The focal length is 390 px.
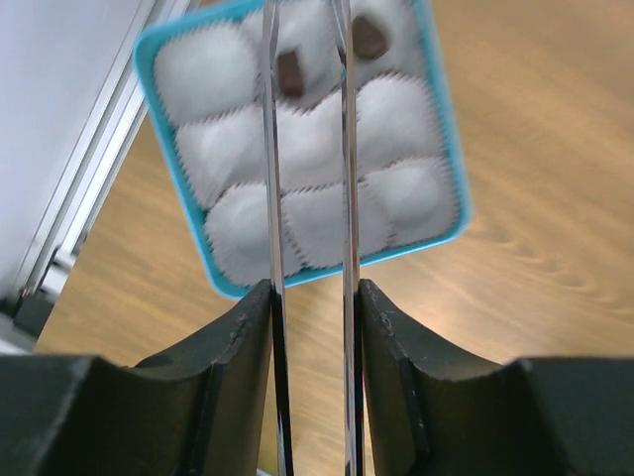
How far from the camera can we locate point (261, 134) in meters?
0.279

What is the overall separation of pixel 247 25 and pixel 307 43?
4.2 centimetres

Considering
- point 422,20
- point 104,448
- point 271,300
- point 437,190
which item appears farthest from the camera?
point 437,190

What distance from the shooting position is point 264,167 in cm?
28.4

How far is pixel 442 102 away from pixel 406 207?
83 mm

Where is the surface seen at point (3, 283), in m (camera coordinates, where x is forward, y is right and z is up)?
(0.361, -0.299, -0.040)

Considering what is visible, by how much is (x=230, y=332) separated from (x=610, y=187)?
0.341 metres

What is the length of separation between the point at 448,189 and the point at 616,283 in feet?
0.584

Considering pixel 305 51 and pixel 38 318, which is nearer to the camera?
pixel 305 51

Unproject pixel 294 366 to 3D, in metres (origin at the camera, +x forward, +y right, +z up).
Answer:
(0.342, -0.023, -0.111)

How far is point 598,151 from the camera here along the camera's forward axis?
0.995 ft

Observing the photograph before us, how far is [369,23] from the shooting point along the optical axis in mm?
272

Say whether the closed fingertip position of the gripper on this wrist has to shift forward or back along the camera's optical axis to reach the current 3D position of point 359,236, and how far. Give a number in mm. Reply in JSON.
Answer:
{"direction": "forward", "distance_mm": 140}

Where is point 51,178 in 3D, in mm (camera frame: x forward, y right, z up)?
(344, -242, 57)

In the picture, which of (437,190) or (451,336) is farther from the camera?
(451,336)

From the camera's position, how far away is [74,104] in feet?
1.025

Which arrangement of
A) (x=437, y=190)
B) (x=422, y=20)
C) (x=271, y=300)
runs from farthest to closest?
(x=437, y=190), (x=422, y=20), (x=271, y=300)

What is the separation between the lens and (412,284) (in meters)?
0.326

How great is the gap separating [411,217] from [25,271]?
14.60 inches

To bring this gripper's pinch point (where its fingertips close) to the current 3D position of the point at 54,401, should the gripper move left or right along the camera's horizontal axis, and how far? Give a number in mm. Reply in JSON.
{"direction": "left", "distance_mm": 20}

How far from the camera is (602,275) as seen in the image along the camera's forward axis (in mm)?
323

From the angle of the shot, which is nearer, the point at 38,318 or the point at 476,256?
the point at 476,256

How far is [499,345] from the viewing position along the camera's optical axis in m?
0.337

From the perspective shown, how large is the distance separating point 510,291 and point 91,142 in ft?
1.274

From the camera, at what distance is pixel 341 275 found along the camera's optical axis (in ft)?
1.063

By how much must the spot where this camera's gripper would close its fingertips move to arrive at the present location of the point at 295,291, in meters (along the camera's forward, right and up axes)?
(0.179, -0.019, -0.024)

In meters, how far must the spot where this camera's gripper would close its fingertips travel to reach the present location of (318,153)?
0.153
